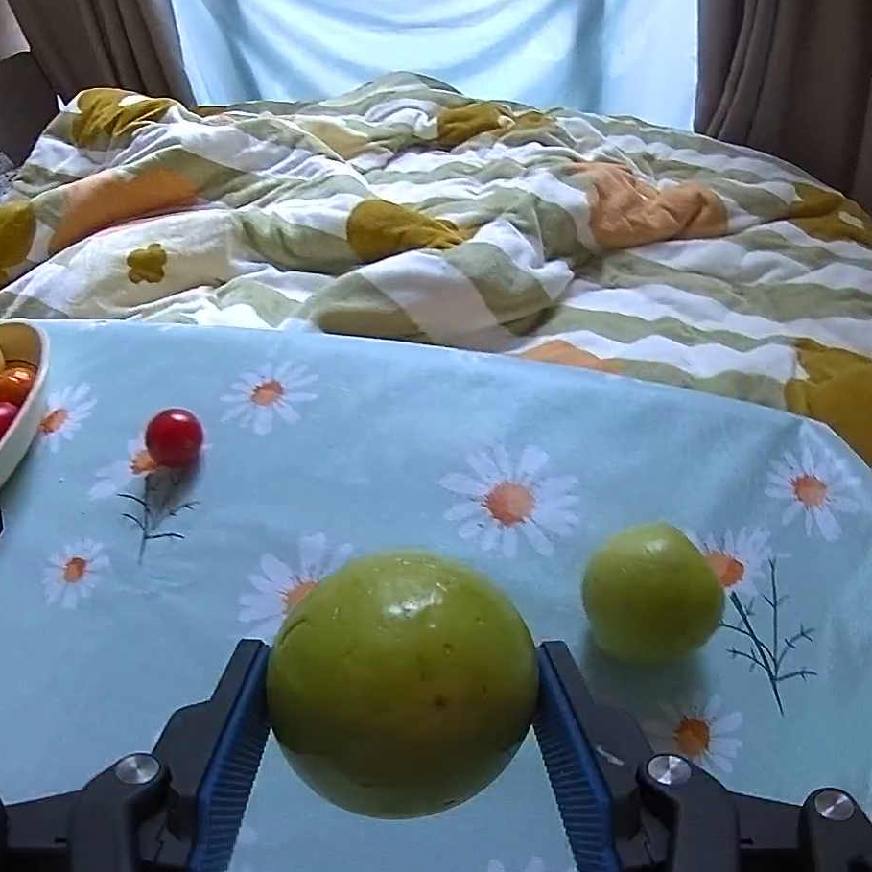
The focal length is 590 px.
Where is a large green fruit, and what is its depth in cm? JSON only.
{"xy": [402, 683], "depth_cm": 9.4}
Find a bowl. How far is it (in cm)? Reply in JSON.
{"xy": [23, 437], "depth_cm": 29.8}
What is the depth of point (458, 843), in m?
0.181
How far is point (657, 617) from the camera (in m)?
0.179
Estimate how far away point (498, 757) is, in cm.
10.0
